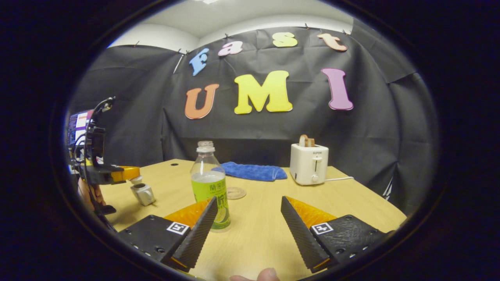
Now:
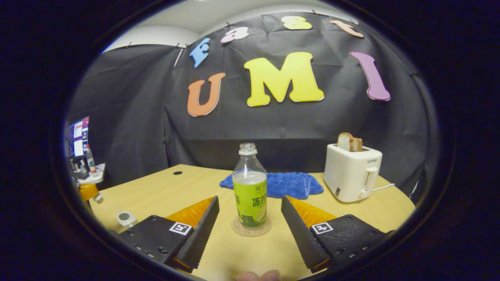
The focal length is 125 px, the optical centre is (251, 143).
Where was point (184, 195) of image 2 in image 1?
[182, 178]
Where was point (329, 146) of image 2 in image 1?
[292, 145]
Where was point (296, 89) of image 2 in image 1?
[272, 102]
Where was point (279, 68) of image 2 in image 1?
[260, 84]
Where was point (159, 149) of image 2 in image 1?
[156, 145]
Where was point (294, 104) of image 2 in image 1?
[269, 113]
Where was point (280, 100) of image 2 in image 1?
[259, 110]
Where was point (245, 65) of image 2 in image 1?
[235, 80]
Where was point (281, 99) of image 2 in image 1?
[260, 109]
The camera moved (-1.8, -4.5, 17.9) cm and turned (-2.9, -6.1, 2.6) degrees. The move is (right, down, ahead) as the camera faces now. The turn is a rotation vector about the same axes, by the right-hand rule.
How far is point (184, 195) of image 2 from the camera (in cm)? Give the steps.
In image 1: (182, 178)
Lens distortion: too large to triangulate
Estimated depth ~ 38.8 cm
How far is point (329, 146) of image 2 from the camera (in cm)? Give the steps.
In image 1: (292, 145)
Lens distortion: too large to triangulate
Estimated depth ~ 40.1 cm
